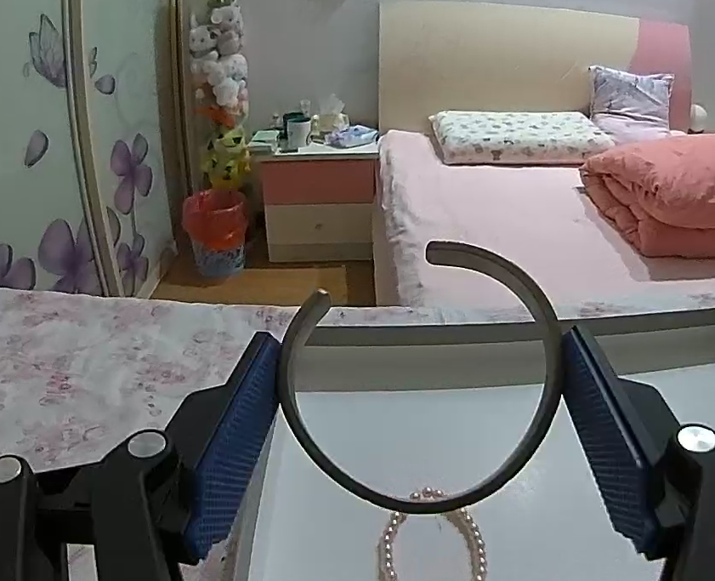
Estimate the distance from the camera to point (659, 37).
Answer: 1.89 m.
Need to know the nearer one: point (313, 414) or point (172, 204).
Answer: Point (313, 414).
Point (392, 156): how much farther than point (143, 474)?
Answer: 1.77 m.
How far is point (172, 204) located from point (143, 474)?
Answer: 2.21 m.
Tell me the distance from the camera to point (708, 155).
Answer: 1.10 m.
How far is point (392, 156) located from point (239, 15)?
Answer: 0.84 m.
camera to point (239, 15) distance pls
Answer: 1.82 m.
